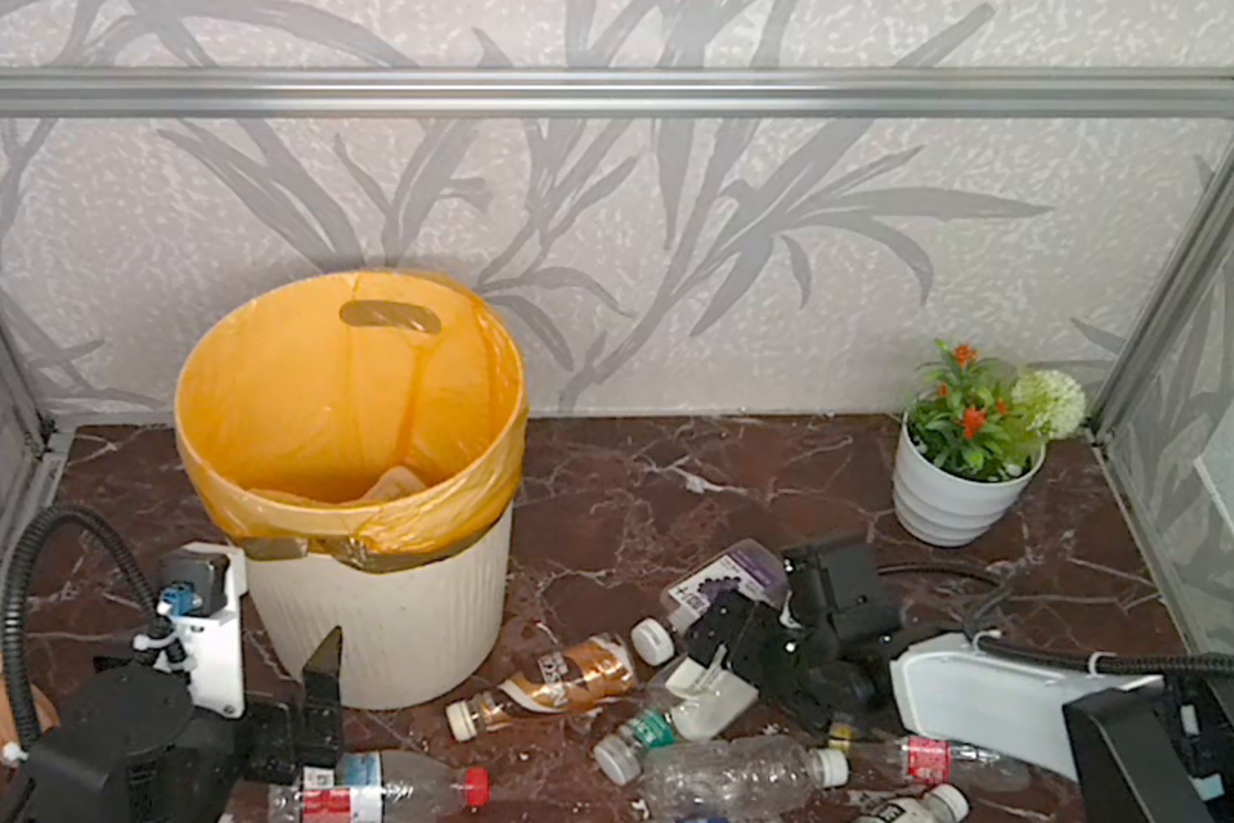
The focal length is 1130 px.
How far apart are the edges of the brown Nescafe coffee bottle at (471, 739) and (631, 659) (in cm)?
15.3
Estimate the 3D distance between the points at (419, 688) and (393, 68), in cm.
53.3
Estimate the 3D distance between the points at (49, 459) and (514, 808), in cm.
66.1
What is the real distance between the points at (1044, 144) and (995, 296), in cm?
17.4
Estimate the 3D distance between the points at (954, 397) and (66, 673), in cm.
84.6
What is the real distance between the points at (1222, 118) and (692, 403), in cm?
55.4
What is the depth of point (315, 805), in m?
0.885
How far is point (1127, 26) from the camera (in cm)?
94.4
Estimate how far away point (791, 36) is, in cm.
94.9
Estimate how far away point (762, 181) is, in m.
1.056
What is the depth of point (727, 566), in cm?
105.9
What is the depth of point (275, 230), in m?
1.095
